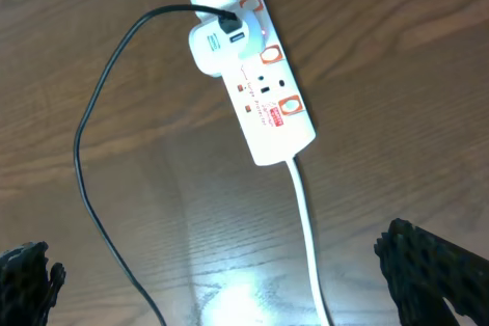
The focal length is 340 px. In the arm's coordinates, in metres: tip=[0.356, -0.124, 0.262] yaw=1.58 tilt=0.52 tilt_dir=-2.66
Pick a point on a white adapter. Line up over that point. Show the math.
White adapter: at (236, 46)
Going straight down, the gripper lands at: (267, 178)
Offset right in the image ≈ -0.024 m
Offset up in the image ≈ 0.126 m
Image right, in the arm's axes = (cos(yaw), sin(yaw)) = (cos(1.58), sin(1.58)) = (-0.009, 1.000)
Image up, in the arm's axes = (-sin(yaw), cos(yaw)) = (-1.000, -0.009)
Move = offset right × image right + offset up × image up = -0.024 × (-0.009, 1.000) + 0.126 × (-1.000, -0.009) = (-0.126, -0.025) m
Target = tip + move = (0.356, -0.124) + (-0.126, -0.025) = (0.230, -0.149) m
Length of the move = √((-0.126)² + (-0.025)²) = 0.128 m
Already lined up (within 0.02 m)? 0.128 ≥ 0.02, so no
